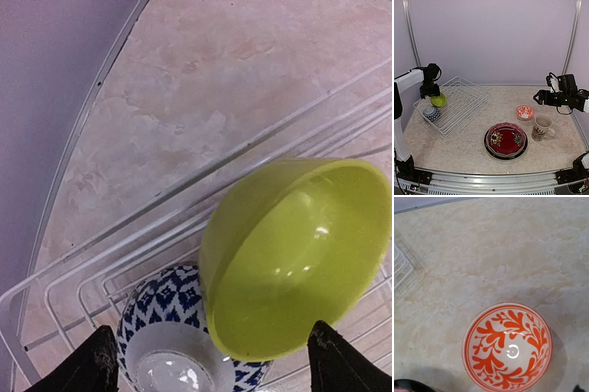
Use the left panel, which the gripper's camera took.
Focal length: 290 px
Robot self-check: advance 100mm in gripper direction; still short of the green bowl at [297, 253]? No.
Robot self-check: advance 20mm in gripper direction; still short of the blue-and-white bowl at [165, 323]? Yes.
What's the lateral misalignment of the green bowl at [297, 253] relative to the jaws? Right: 51mm.
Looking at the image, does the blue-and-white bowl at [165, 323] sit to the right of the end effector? No.
